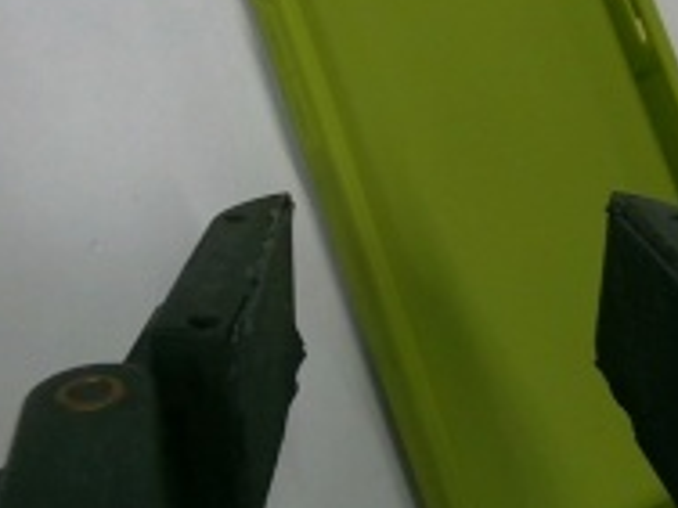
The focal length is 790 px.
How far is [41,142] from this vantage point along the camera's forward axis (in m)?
0.131

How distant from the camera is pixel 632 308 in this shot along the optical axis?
0.297 feet

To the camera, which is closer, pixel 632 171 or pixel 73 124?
pixel 73 124

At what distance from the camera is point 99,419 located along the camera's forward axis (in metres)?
0.067

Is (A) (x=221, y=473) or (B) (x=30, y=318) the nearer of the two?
(A) (x=221, y=473)

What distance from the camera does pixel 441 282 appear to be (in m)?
0.141

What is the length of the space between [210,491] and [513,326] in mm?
79

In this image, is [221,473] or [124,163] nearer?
[221,473]

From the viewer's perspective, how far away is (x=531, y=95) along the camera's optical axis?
150 millimetres

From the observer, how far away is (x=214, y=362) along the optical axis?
73mm

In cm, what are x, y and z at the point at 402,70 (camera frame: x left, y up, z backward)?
(-1.2, 3.5, -14.5)

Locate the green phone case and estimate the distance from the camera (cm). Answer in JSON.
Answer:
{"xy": [470, 120], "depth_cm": 14.6}

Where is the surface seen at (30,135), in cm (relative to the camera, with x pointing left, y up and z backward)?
(5.0, 2.0, -13.1)

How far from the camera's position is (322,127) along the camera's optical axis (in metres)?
0.133

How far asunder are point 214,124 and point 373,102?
1.14 inches

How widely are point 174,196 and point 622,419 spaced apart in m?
0.091

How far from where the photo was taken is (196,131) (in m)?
0.137

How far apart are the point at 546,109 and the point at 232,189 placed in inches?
2.47
